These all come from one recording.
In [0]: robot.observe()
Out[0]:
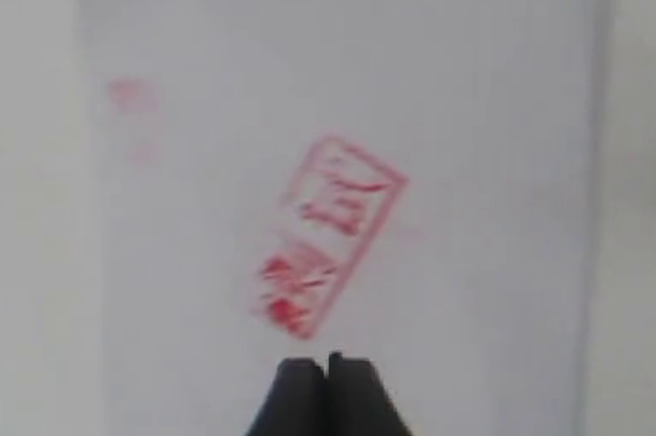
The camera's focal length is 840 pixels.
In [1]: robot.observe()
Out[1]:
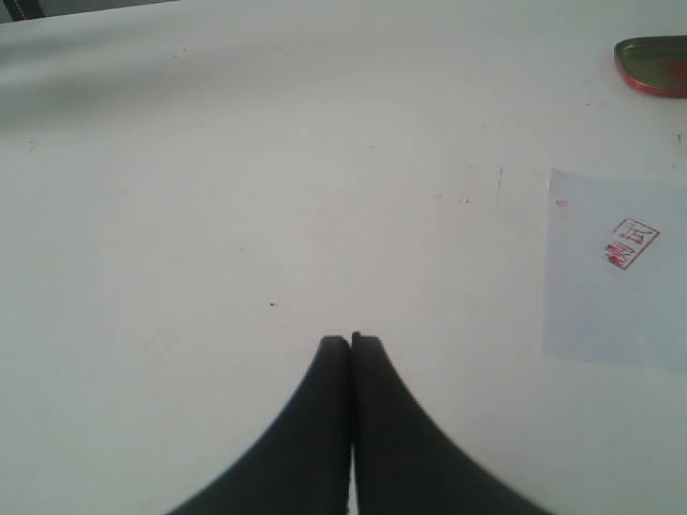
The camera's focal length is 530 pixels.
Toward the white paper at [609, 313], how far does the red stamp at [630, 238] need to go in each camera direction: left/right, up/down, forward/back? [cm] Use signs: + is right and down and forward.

(-3.0, 3.7, -3.5)

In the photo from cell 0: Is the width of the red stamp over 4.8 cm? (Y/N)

N.

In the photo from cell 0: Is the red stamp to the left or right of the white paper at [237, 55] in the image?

right

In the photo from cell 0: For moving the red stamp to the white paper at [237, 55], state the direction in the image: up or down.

up

